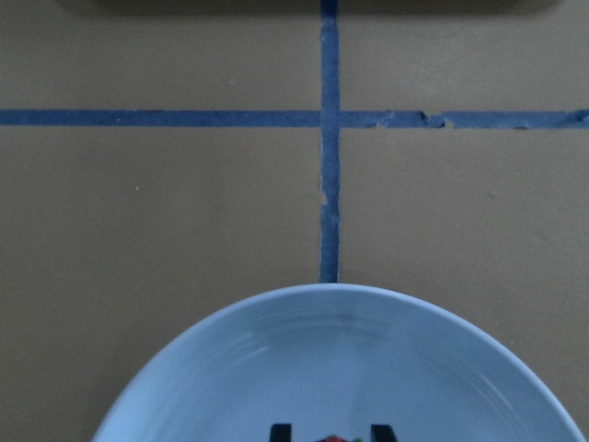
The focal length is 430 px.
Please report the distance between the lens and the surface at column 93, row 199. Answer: 21.7 centimetres
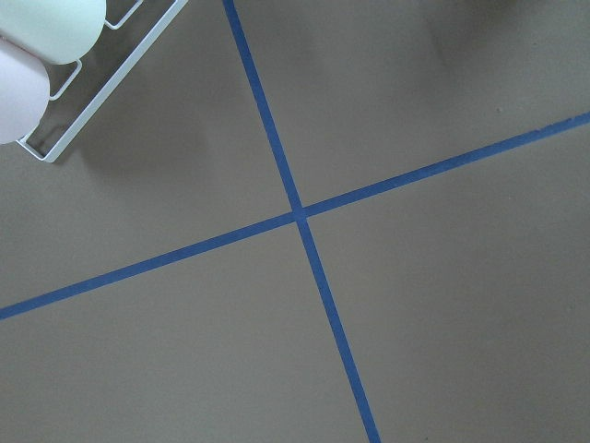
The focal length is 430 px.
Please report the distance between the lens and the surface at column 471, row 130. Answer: 39.4 centimetres
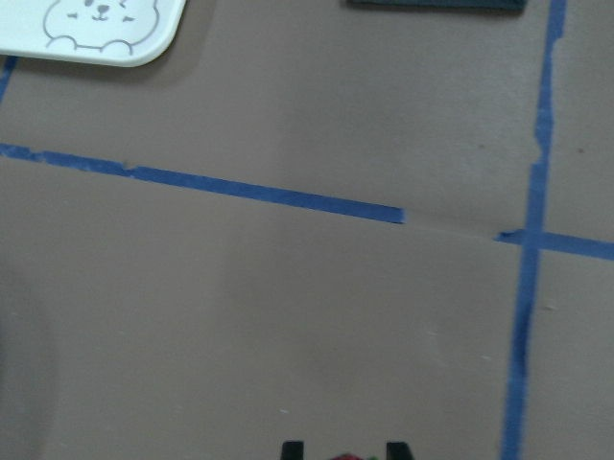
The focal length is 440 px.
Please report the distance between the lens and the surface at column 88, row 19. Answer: 34.4 centimetres
